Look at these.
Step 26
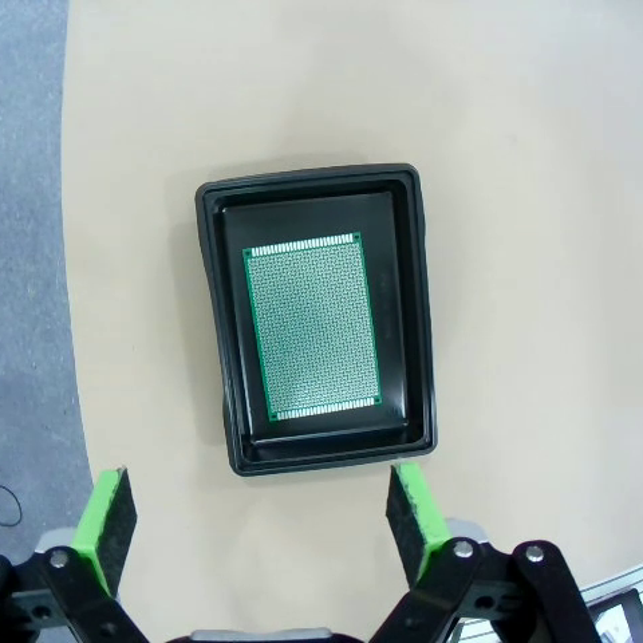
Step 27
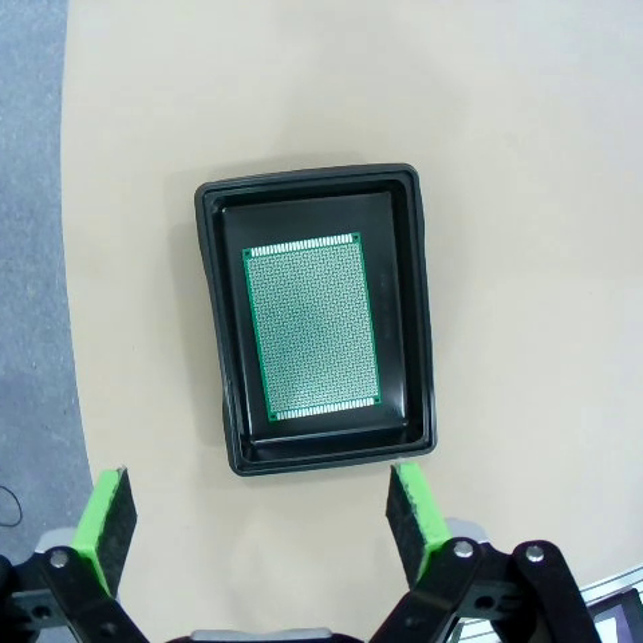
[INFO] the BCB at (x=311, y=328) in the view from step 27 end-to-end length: 5 inches
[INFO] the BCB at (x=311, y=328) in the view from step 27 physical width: 3 inches
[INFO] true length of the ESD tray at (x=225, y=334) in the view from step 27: 8 inches
